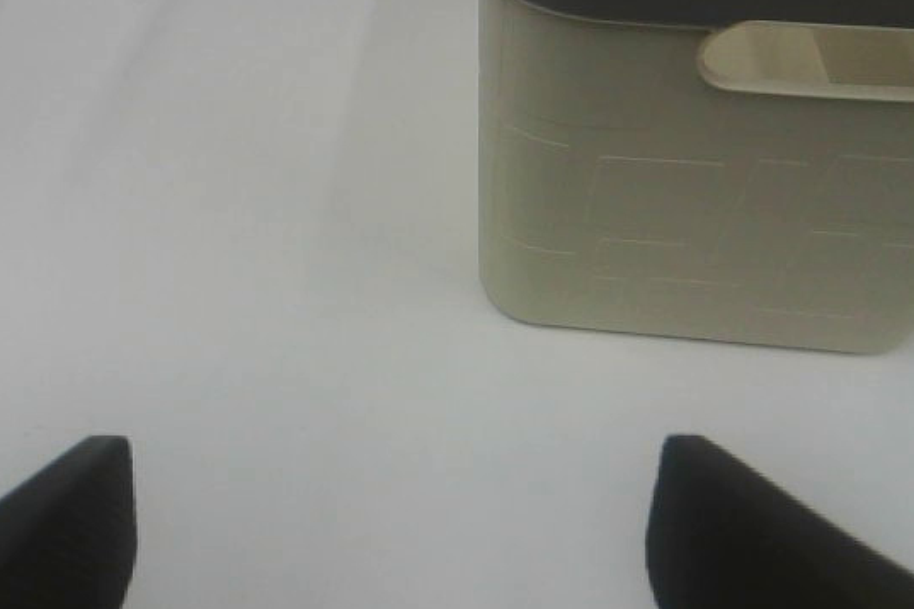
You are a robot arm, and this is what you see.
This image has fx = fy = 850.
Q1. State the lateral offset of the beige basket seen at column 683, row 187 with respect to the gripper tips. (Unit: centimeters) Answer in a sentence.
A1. Centering the tool tip on the beige basket seen at column 683, row 187 calls for a sideways translation of 12.0 centimeters to the right.

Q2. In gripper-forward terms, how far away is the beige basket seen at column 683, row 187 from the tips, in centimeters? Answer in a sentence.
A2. Counting only the direction the gripper points, the beige basket seen at column 683, row 187 is ahead of the jaw tips by 22.5 centimeters.

